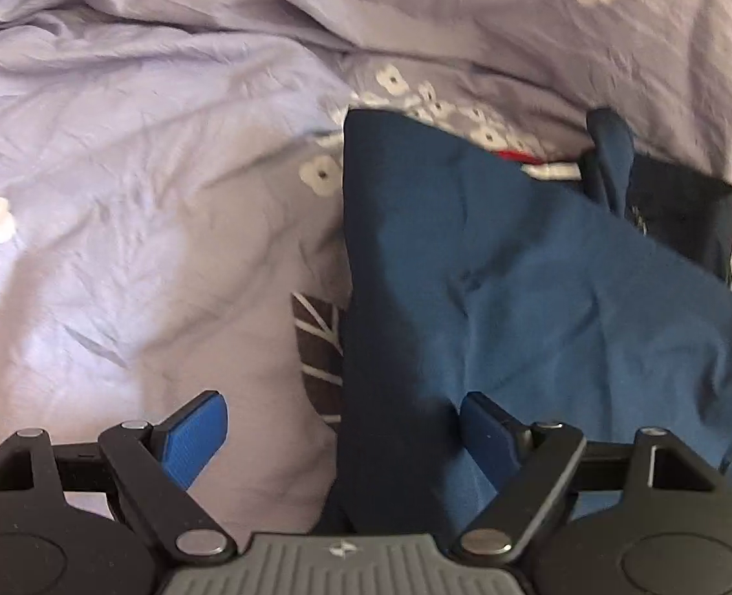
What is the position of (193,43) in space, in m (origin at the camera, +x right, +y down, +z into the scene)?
(-0.086, -0.128, 0.210)

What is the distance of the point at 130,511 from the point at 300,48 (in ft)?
0.784

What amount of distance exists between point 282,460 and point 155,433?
2.53 inches

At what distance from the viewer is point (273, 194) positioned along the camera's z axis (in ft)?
0.668

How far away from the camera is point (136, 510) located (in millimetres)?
67

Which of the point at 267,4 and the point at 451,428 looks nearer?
the point at 451,428

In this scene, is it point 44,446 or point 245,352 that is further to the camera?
point 245,352

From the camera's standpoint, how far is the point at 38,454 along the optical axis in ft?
0.246

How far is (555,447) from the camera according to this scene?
0.285 ft

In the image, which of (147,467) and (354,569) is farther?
(147,467)

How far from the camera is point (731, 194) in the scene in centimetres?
29.2

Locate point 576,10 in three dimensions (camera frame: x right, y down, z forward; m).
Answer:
(0.135, -0.180, 0.250)

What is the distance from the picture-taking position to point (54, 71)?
0.182 m

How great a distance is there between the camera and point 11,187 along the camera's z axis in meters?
0.151

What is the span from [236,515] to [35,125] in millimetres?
181

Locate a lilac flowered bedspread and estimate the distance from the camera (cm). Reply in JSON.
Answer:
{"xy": [85, 157], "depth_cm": 17.3}

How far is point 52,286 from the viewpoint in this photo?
0.468 ft

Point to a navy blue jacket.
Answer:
(538, 280)

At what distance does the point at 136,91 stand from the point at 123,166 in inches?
1.86
